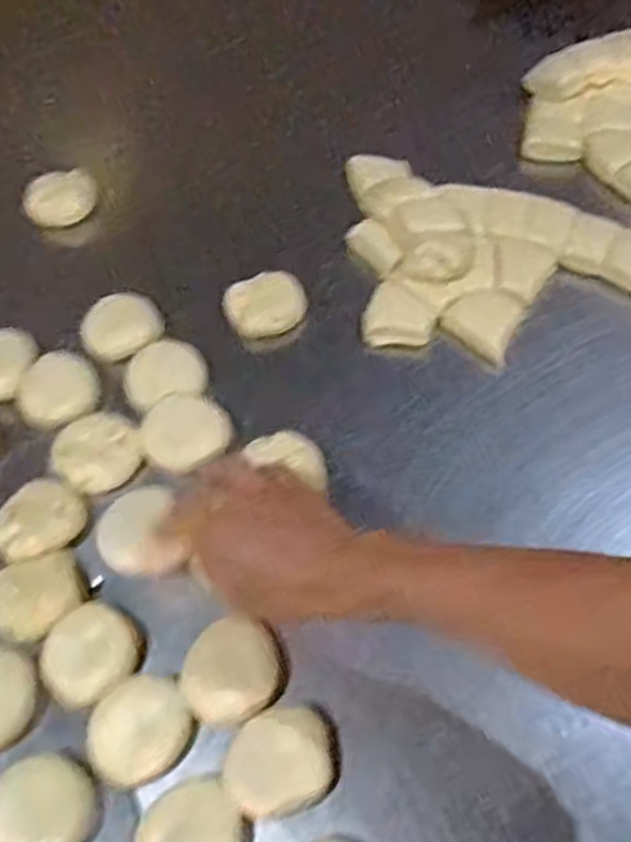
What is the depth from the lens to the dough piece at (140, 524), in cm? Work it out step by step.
Opposite edges: (95, 544), (182, 544)
Physical size across the line of sight: about 5.8 cm
Size in pixels = 182 - 95 = 87 px
Focal length: about 810 px
Depth = focal length * physical size / size in pixels = 810 * 5.8 / 87 = 54.0 cm
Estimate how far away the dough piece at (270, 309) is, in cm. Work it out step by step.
Opposite edges: (221, 304), (308, 304)
Physical size across the line of sight: about 7.1 cm
Size in pixels = 308 - 221 = 87 px
Depth = focal length * physical size / size in pixels = 810 * 7.1 / 87 = 66.1 cm
